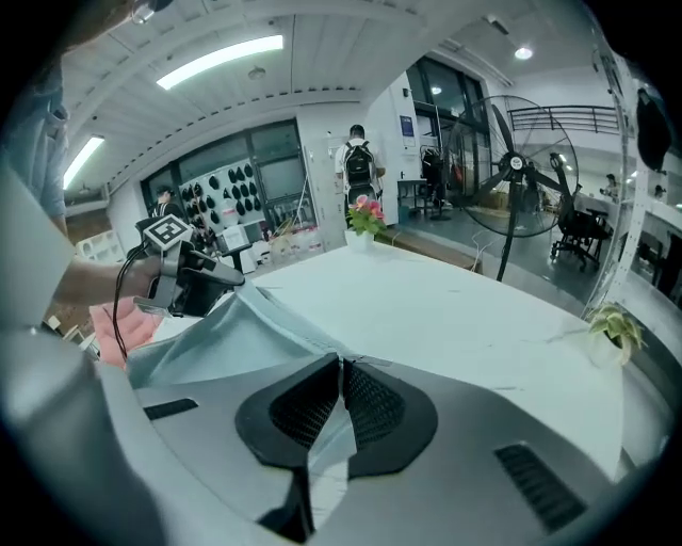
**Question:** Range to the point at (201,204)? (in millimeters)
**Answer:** 2388 mm

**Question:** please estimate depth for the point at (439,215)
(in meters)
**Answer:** 2.831 m

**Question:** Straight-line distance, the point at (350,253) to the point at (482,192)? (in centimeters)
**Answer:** 560.8 cm

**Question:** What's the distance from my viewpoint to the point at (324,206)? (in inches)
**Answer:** 95.8 in

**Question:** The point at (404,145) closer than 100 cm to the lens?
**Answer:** No

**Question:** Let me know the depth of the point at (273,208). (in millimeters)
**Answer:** 2822 mm

